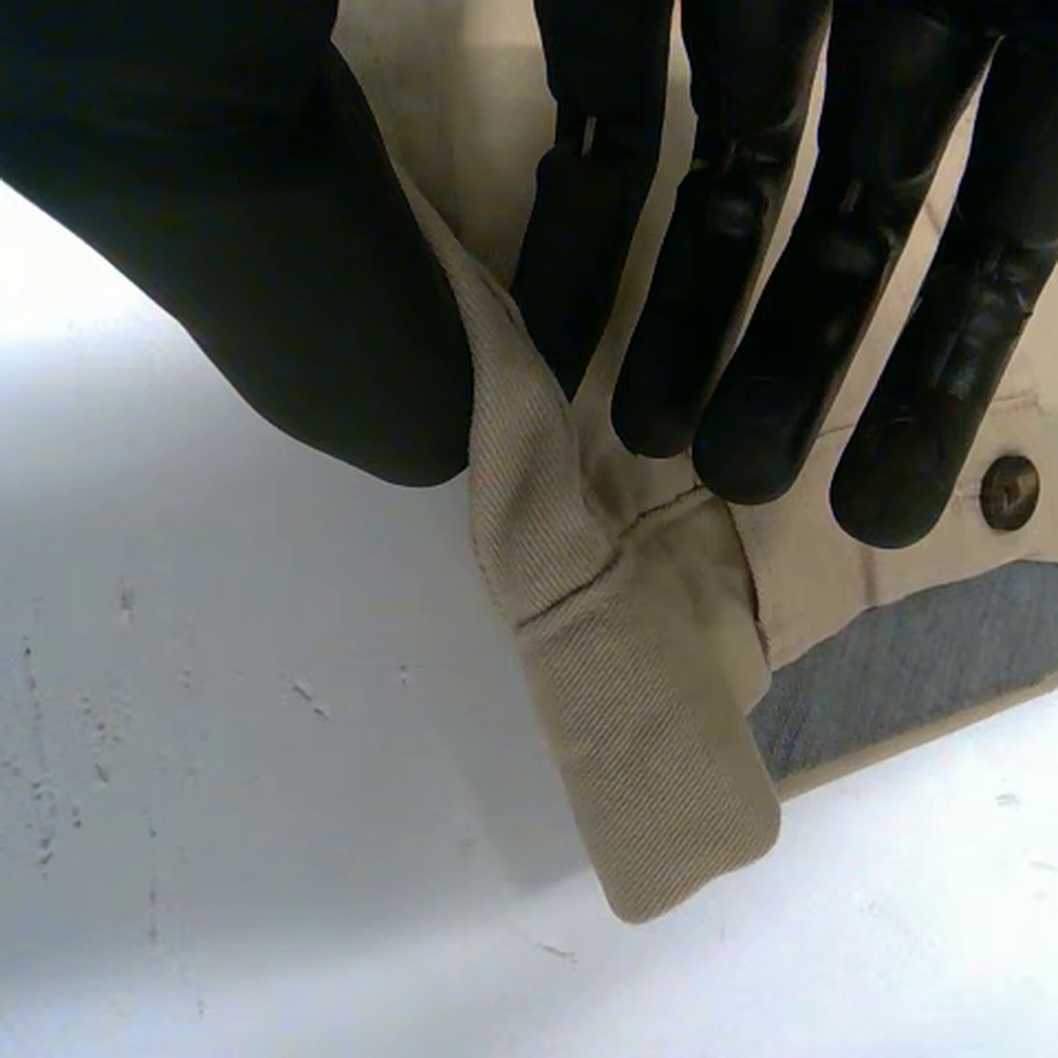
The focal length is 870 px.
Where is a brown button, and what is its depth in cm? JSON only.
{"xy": [1008, 490], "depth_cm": 20.9}
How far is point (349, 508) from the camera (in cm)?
15.5
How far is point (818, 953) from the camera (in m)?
0.177
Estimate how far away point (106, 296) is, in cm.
14.5
